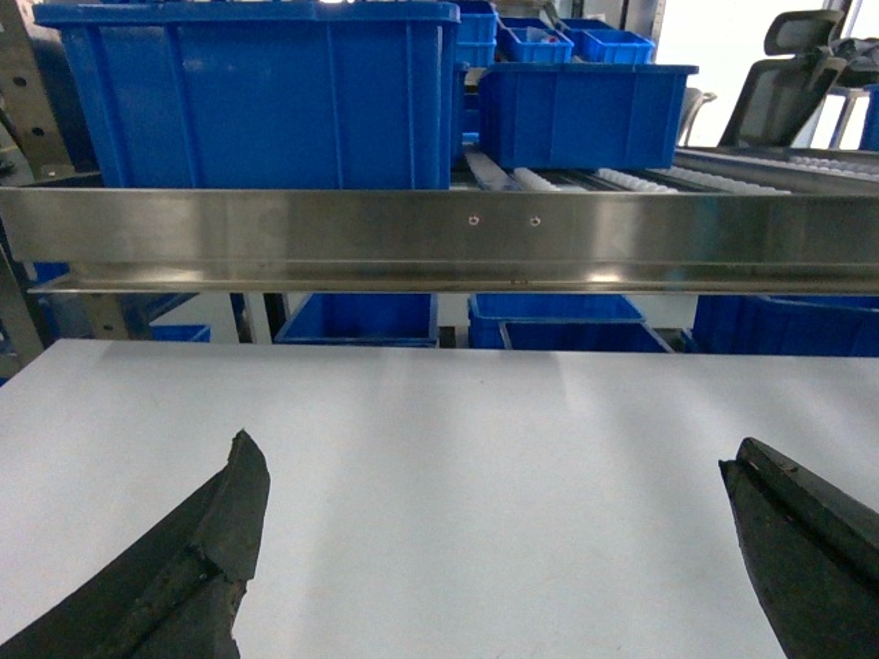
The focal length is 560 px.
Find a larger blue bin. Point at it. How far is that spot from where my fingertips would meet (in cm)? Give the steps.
Where the fingertips would meet: pixel (501, 467), depth ≈ 10.0 cm
Larger blue bin: pixel (261, 96), depth ≈ 47.9 cm
Forward = object depth - fingertip depth = 47.9 - 10.0 = 37.9 cm
Right of the fingertips ≈ -17.5 cm
Down from the fingertips ≈ -23.6 cm
Straight-line distance = √(forward² + right² + down²) = √(37.9² + (-17.5)² + (-23.6)²) = 48.0 cm
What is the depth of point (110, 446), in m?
0.480
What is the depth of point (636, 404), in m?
0.542
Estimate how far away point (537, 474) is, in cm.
45.7
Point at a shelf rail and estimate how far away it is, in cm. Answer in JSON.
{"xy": [412, 234], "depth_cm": 51.7}
